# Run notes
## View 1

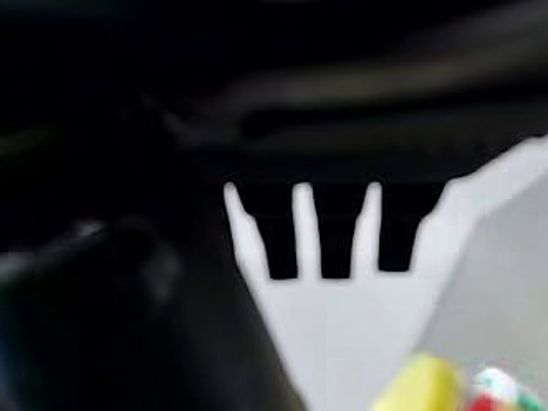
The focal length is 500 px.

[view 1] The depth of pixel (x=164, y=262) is 6.3 cm.
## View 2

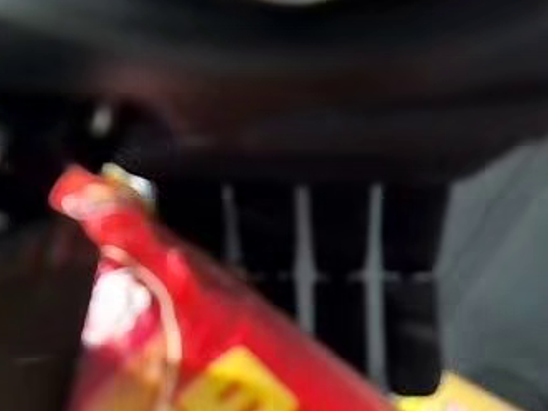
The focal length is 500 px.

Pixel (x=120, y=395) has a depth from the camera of 8.3 cm.
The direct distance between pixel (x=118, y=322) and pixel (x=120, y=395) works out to 1.2 cm.
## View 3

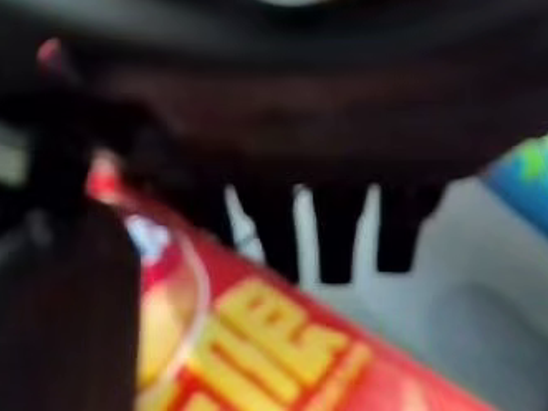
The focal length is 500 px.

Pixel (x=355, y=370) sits 9.3 cm from the camera.
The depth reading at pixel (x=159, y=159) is 7.6 cm.
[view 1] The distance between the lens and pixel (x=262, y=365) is 7.2 cm.
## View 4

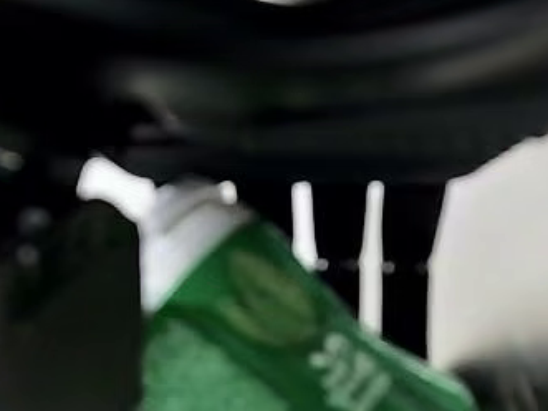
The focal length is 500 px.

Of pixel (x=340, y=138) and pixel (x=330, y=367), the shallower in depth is pixel (x=340, y=138).
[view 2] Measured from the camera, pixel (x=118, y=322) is 8.6 cm away.
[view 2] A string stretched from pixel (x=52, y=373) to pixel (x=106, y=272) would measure 1.9 cm.
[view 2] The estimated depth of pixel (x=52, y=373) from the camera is 8.0 cm.
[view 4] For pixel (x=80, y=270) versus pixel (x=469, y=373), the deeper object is pixel (x=469, y=373).
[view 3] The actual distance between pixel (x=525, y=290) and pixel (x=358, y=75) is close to 31.7 cm.
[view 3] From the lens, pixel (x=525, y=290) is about 32.0 cm away.
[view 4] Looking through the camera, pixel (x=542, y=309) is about 16.6 cm away.
